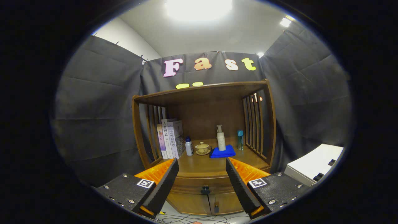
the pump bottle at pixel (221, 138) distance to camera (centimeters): 57.5
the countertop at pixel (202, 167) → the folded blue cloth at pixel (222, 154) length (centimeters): 14.5
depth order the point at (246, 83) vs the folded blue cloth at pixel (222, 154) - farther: folded blue cloth at pixel (222, 154)
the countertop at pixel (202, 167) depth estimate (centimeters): 42.2
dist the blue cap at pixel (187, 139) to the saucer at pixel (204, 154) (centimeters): 13.8
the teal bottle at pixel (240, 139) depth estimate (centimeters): 55.5
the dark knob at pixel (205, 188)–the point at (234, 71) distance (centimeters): 133.7
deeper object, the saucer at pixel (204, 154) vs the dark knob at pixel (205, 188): saucer
